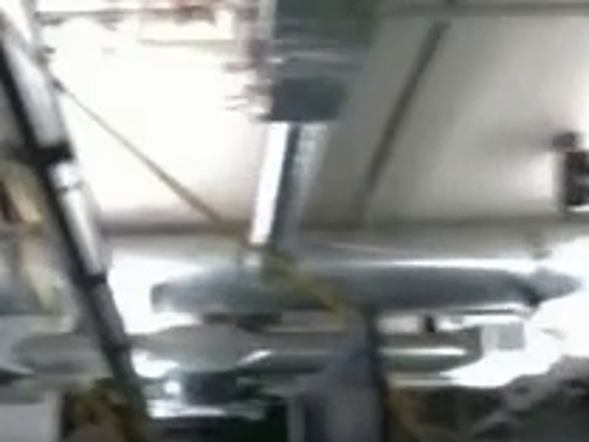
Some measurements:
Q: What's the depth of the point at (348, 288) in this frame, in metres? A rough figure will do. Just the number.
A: 5.03
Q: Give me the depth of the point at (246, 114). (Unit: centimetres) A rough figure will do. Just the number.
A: 378
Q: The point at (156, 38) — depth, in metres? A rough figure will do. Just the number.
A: 3.29
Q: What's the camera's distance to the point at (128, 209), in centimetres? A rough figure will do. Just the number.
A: 442
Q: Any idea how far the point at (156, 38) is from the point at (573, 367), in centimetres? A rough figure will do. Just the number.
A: 360
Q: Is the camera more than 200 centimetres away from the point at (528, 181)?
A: yes
